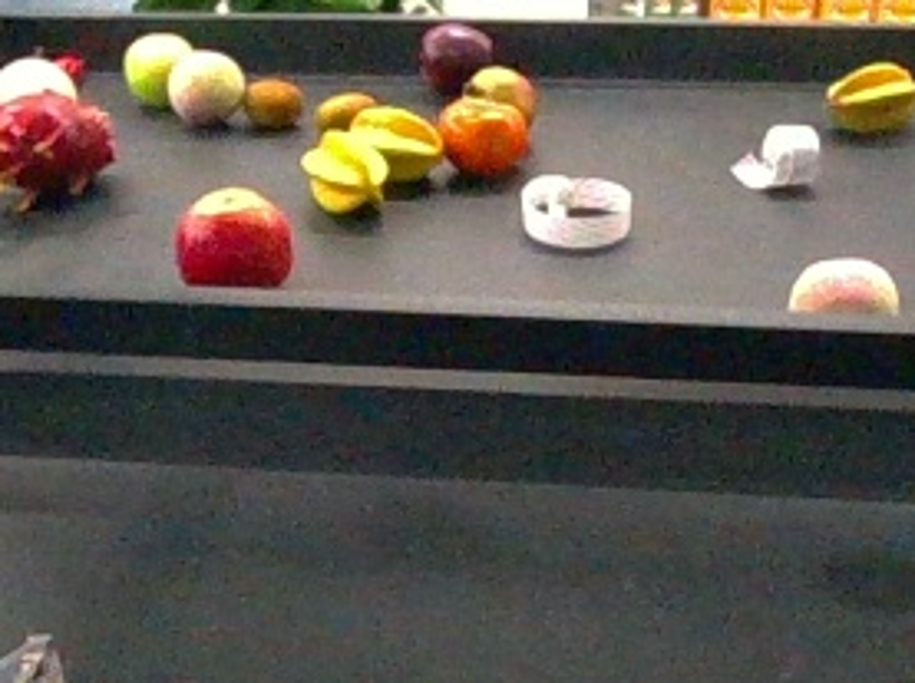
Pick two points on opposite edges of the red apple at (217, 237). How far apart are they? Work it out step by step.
Actual size ≈ 9.2 cm
Endpoints: (176, 237), (292, 237)
Size in the image = 292 − 176 = 116 px
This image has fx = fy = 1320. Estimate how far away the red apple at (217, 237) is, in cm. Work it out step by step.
Distance = focal length × actual size / size in the image = 1320 × 9.2 / 116 = 104.7 cm
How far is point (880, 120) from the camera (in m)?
1.336
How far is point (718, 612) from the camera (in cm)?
73.4
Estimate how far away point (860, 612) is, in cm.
73.3
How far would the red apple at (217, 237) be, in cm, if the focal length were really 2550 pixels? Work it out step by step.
Distance = focal length × actual size / size in the image = 2550 × 9.2 / 116 = 202.2 cm
